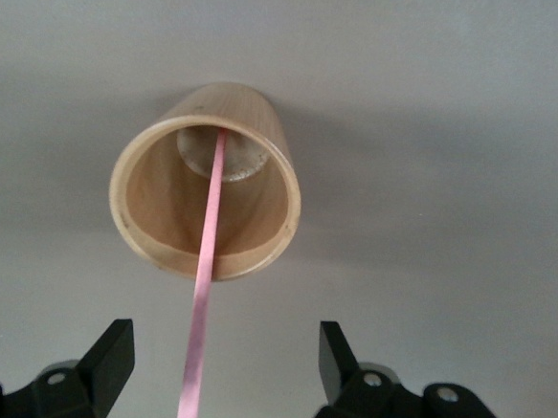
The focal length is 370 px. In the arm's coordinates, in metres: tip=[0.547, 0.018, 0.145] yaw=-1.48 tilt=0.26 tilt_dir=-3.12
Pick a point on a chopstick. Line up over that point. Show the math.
Chopstick: at (206, 284)
Where the gripper would land: (242, 207)
Error right in the picture ≈ -0.011 m
Error up in the picture ≈ 0.018 m (as if seen from straight overhead; perspective puts the point's pixel below the landing spot)
Picture right, in the arm's axes = (cos(yaw), sin(yaw)) = (cos(-1.48), sin(-1.48)) = (0.091, -0.996)
Picture up, in the arm's axes = (-sin(yaw), cos(yaw)) = (0.996, 0.091)
Move = error right × picture right + error up × picture up = -0.011 × (0.091, -0.996) + 0.018 × (0.996, 0.091) = (0.017, 0.013) m
Target = tip + move = (0.547, 0.018) + (0.017, 0.013) = (0.564, 0.031) m
Distance to move = √(0.017² + 0.013²) = 0.021 m
Lined up before the move (within 0.02 m)? 0.021 ≥ 0.02, so no
